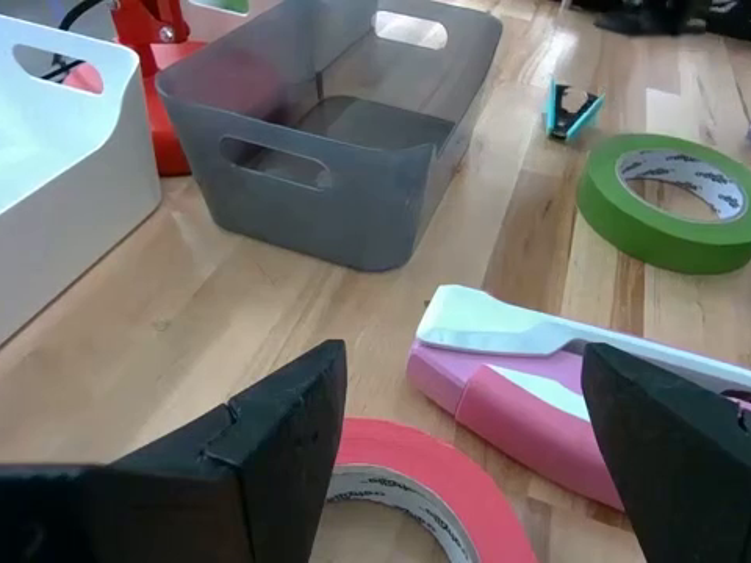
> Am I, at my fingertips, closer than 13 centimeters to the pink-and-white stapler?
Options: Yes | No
Yes
